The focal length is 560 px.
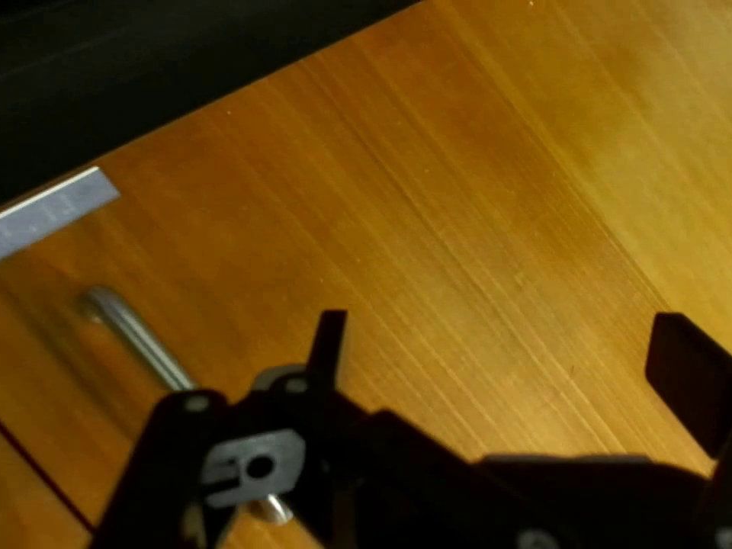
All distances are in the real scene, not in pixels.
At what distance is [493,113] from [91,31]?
17.22 inches

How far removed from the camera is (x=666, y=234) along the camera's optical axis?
0.363 meters

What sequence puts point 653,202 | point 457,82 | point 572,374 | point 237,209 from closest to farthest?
point 237,209
point 572,374
point 457,82
point 653,202

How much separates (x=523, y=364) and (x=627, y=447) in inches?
2.97

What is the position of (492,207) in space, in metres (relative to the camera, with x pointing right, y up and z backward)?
(0.070, 0.037, -0.304)

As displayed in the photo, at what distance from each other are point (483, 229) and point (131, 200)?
0.560 feet

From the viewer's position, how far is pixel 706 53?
0.462 m

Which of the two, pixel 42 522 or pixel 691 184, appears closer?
pixel 42 522

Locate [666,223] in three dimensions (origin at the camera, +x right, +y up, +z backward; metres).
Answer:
(0.203, 0.035, -0.367)

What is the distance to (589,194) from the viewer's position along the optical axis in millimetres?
343

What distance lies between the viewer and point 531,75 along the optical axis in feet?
1.165

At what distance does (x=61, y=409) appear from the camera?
0.197 m

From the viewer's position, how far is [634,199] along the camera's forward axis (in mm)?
360

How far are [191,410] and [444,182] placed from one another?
21.7 centimetres

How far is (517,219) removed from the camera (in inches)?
12.20

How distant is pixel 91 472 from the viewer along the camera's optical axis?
194 millimetres

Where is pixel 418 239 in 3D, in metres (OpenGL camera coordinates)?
(0.027, 0.017, -0.277)

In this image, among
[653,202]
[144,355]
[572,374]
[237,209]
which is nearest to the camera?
[144,355]

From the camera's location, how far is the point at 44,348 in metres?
0.200

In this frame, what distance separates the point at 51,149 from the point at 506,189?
0.416 m

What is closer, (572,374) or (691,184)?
(572,374)

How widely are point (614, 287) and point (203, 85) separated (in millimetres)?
466

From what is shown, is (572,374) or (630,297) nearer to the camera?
(572,374)
